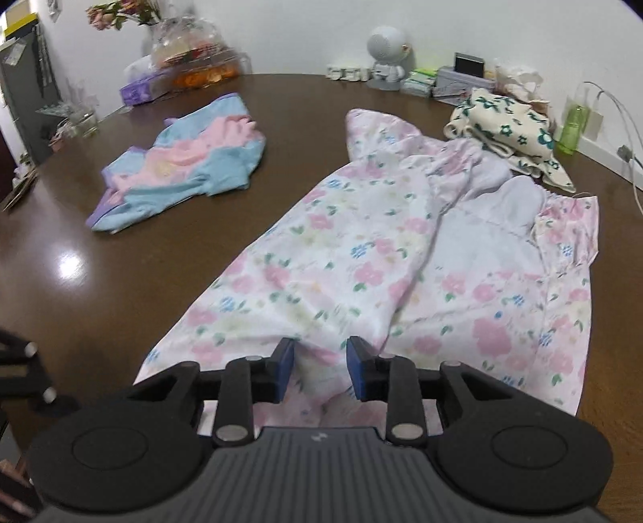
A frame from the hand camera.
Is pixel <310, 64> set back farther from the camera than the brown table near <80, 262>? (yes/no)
Yes.
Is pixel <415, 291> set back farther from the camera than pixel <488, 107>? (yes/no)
No.
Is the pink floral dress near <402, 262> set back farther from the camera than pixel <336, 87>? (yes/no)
No.
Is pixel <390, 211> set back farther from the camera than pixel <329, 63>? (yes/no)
No.
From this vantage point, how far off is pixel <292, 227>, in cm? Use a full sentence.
The camera sees pixel <292, 227> at a depth of 20.1 cm.
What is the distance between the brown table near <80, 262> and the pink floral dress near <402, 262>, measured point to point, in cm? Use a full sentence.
The Euclidean distance from the brown table near <80, 262> to the pink floral dress near <402, 262> measures 31.3 cm.
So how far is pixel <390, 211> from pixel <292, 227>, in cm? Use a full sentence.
Taking depth into account, pixel <390, 211> and pixel <292, 227> are 7.2 cm apart.
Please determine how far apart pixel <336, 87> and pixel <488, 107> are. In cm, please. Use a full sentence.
Pixel <488, 107> lies at a distance from pixel <336, 87> of about 32.8 cm.
